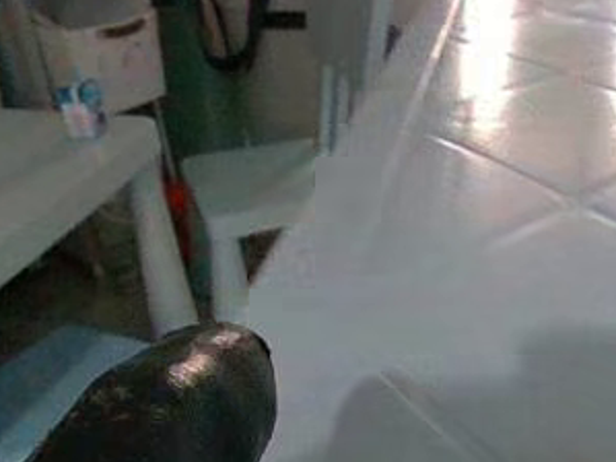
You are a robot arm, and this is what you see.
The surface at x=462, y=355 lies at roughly 8.0 inches from the camera.
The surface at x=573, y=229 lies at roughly 10.2 inches from the camera.
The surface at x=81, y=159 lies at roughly 42.6 inches from the camera.
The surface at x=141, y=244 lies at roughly 48.7 inches from the camera.
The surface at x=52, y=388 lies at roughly 42.6 inches from the camera.
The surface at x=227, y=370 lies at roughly 3.8 inches from the camera.
